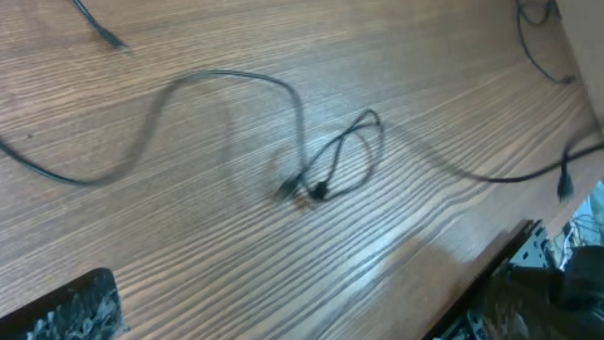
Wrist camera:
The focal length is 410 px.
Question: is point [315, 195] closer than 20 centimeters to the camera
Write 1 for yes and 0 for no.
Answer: 0

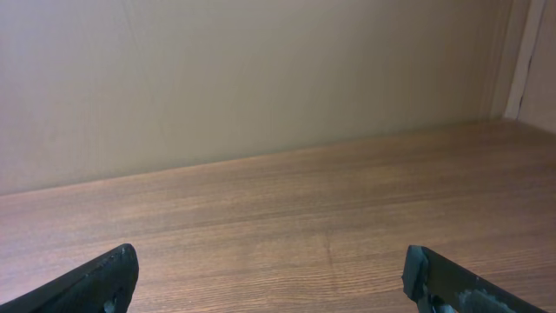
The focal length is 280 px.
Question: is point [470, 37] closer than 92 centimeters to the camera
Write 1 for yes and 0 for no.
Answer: 1

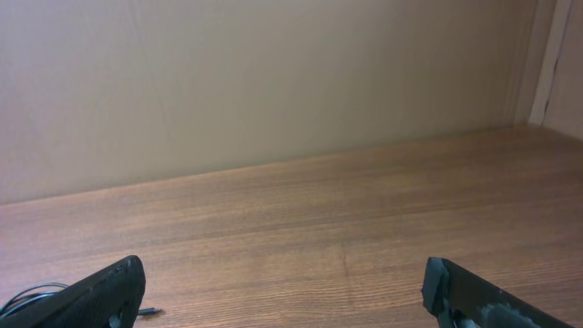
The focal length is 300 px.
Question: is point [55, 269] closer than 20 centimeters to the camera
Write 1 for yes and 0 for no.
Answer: 0

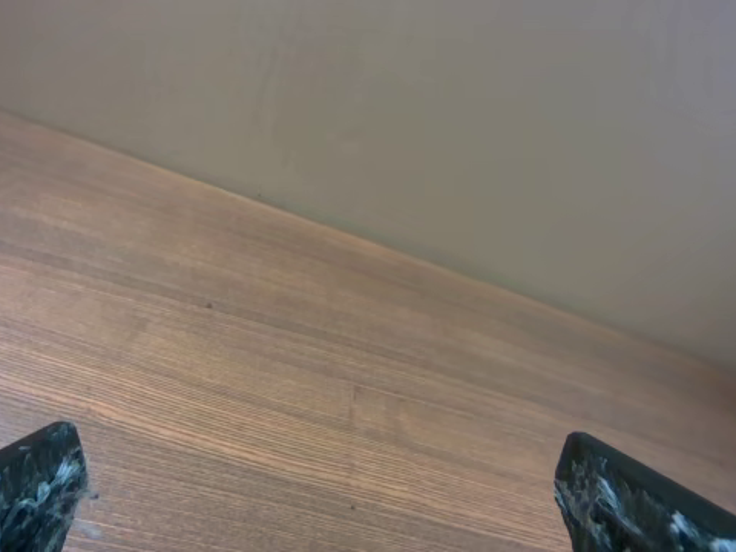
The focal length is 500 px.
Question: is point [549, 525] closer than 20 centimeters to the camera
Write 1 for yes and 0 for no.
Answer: 0

